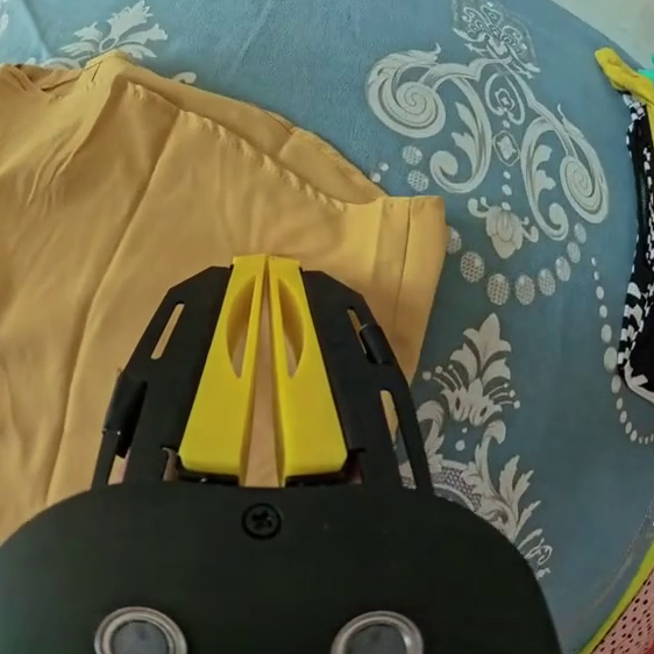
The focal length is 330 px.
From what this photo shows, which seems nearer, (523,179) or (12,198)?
(12,198)

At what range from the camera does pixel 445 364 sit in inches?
9.11

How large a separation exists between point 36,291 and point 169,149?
0.158 metres

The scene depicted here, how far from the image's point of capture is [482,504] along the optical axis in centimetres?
22.6

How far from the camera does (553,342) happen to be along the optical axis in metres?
0.244

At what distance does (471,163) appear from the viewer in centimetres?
24.8

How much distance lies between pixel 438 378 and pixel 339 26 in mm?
342

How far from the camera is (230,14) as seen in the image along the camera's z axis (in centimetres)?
23.1

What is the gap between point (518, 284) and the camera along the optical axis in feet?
0.799

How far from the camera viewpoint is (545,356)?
0.242 metres

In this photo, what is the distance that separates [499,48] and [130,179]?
0.423 m

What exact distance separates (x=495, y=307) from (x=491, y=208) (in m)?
0.082

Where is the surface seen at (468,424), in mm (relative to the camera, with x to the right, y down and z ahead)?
(105, 73, 230)

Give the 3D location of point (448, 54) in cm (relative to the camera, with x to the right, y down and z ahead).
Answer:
(14.3, -27.1, 25.4)

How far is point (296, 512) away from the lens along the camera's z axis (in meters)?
0.052

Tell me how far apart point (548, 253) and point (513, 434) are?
0.151 metres

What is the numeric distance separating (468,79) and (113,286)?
0.376m

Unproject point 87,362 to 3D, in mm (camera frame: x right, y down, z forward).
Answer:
(-168, 32, 193)

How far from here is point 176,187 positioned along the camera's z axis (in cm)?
20.8
